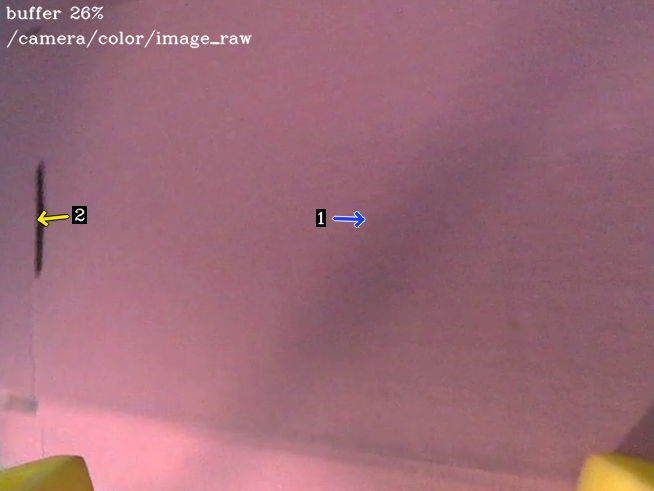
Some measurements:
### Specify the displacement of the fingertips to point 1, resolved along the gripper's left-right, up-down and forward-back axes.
Right by 0.7 centimeters; up by 3.7 centimeters; forward by 4.6 centimeters

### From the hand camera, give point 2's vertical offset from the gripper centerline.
Up by 2.0 centimeters

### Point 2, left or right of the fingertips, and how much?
Left by 10.6 centimeters

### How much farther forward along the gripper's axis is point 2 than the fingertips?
10.2 centimeters

